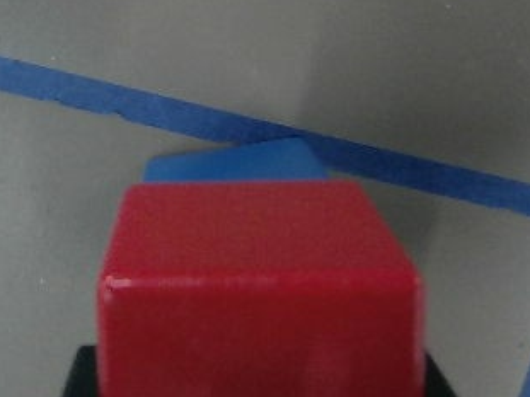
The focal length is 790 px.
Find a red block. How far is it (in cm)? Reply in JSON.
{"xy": [263, 304], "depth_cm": 11.9}
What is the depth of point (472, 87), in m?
0.23
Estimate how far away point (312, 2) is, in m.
0.23
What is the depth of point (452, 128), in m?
0.23
